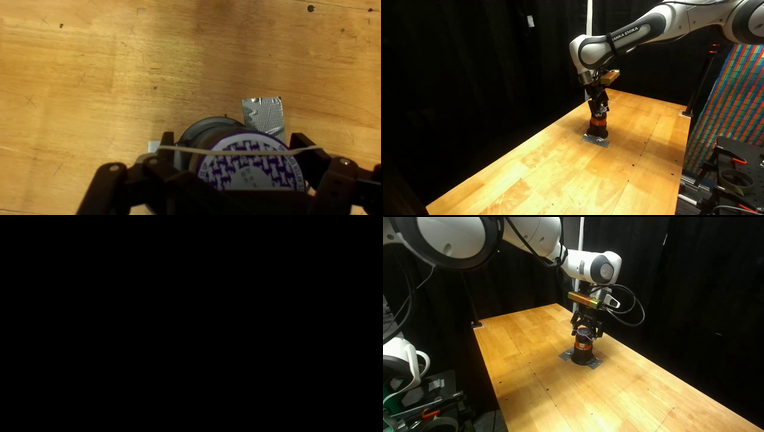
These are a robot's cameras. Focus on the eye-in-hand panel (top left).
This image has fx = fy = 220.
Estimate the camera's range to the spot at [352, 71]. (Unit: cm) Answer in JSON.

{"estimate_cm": 26.8}

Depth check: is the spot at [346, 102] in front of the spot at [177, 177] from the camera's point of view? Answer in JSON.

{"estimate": false}

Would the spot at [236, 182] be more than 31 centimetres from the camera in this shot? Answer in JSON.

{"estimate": false}

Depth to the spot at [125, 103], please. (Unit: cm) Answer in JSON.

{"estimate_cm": 26.5}

